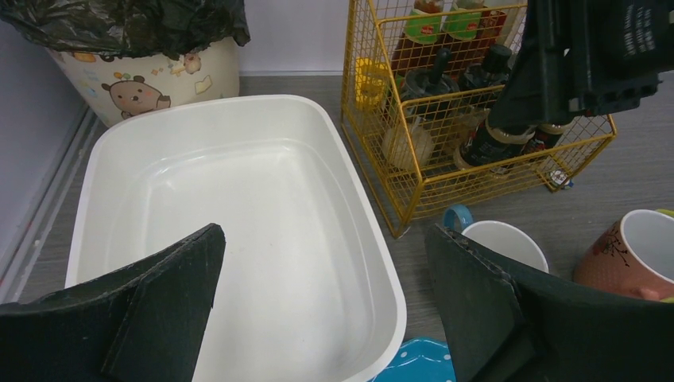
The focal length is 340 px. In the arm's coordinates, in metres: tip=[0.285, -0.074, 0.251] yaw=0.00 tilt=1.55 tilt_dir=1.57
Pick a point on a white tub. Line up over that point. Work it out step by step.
White tub: pixel (239, 107)
Spot straight below the gripper: (317, 364)
Offset right in the picture ≈ -0.112 m
Offset up in the picture ≈ 0.284 m
Picture right, in the arm's axes = (cos(yaw), sin(yaw)) = (cos(0.00), sin(0.00)) = (1.000, 0.000)
Picture up, in the arm's axes = (-sin(yaw), cos(yaw)) = (0.000, 1.000)
Move = offset right × picture right + offset up × picture up = -0.112 × (1.000, 0.000) + 0.284 × (0.000, 1.000) = (-0.112, 0.284) m
Goal = tip + move = (0.285, -0.074) + (-0.112, 0.284) = (0.173, 0.210) m
Length of the move = √((-0.112)² + 0.284²) = 0.305 m
Lined up before the move (within 0.02 m)? 0.305 ≥ 0.02, so no
